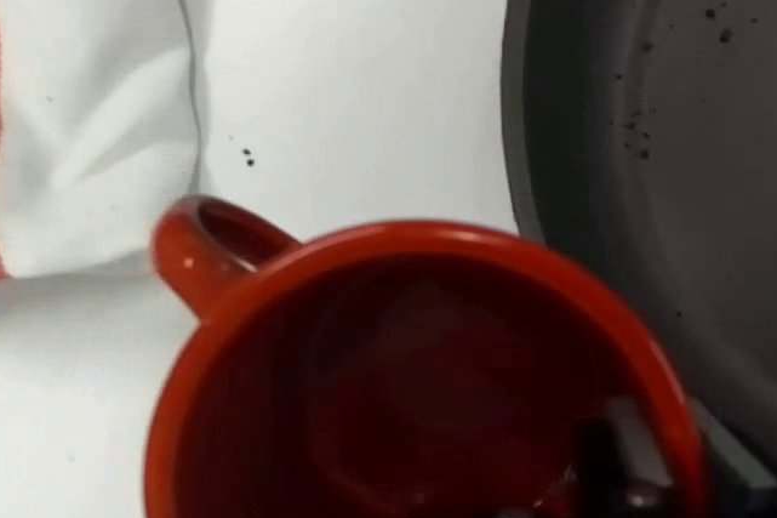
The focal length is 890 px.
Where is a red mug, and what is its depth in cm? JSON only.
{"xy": [409, 347], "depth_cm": 20.3}
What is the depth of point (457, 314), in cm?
20.0
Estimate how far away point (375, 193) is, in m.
0.322
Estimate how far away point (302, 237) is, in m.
0.327
